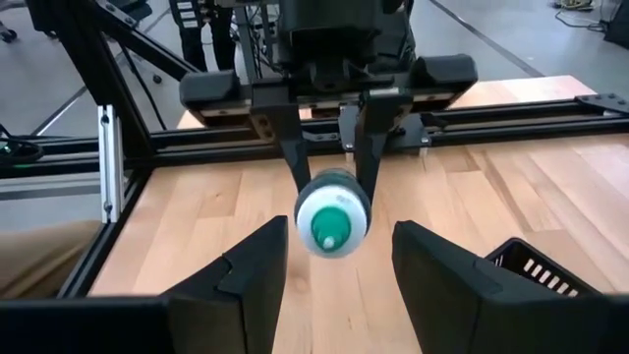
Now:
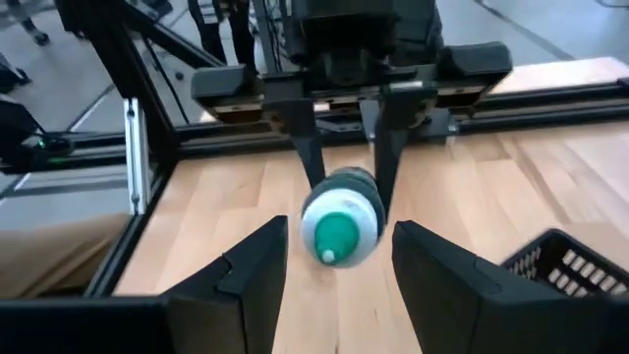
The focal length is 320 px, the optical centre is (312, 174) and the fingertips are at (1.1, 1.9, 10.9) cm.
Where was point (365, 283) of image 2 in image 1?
[338, 291]
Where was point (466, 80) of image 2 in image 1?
[437, 88]
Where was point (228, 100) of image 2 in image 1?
[215, 105]
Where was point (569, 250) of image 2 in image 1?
[530, 258]
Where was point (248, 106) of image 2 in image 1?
[234, 111]
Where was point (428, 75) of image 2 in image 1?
[404, 82]
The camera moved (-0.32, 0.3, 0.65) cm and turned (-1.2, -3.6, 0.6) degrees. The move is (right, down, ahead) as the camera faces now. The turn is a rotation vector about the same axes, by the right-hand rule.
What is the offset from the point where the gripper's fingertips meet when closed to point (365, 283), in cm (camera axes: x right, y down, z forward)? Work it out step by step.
In image 1: (338, 291)
Lens distortion: small
With the camera's turn undone = (338, 291) rotated by (1.2, 3.6, -0.6) degrees = (359, 284)
Parallax in x = 359 − 365 = -6 px, too small to triangulate
Estimated depth ≈ 30.7 cm
Right of the camera = (x − centre x) × depth / focal length = (365 − 312) × 30.7 / 320 = 5.1 cm
Down from the camera = (y − centre y) × depth / focal length = (283 − 174) × 30.7 / 320 = 10.5 cm
Offset = (right, down, depth) − fingertips = (5.1, 10.5, 30.7) − (1.1, 1.9, 10.9) = (4.0, 8.6, 19.8) cm
If I closed now, would that point be between the fingertips? no
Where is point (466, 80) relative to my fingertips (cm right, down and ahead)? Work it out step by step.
In image 1: (437, 88)
Lens distortion: small
With the camera's turn undone = (437, 88) rotated by (1.2, 3.6, -0.6) degrees = (461, 77)
Parallax in x = 461 − 466 = -5 px, too small to triangulate
Estimated depth ≈ 19.3 cm
Right of the camera = (x − centre x) × depth / focal length = (466 − 312) × 19.3 / 320 = 9.3 cm
Down from the camera = (y − centre y) × depth / focal length = (80 − 174) × 19.3 / 320 = -5.7 cm
Offset = (right, down, depth) − fingertips = (9.3, -5.7, 19.3) − (1.1, 1.9, 10.9) = (8.2, -7.6, 8.4) cm
If I closed now, would that point be between the fingertips? no
